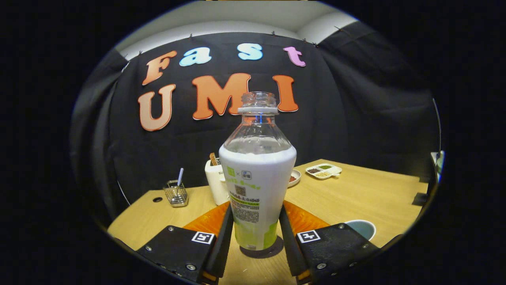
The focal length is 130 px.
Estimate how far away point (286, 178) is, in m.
0.092
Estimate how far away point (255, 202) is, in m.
0.090
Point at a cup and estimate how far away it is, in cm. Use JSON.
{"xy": [213, 170], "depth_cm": 35.9}
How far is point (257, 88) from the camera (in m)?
0.669
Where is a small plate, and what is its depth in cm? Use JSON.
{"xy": [295, 173], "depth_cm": 55.4}
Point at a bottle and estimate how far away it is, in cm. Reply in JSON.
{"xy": [257, 151], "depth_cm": 8.2}
